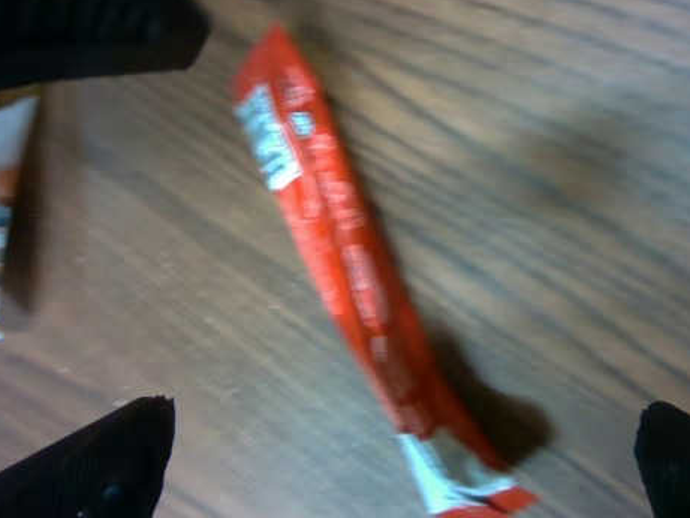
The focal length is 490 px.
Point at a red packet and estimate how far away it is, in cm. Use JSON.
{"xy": [466, 487], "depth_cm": 12.6}
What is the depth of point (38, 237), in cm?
19.9
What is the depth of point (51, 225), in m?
0.196
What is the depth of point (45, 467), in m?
0.065
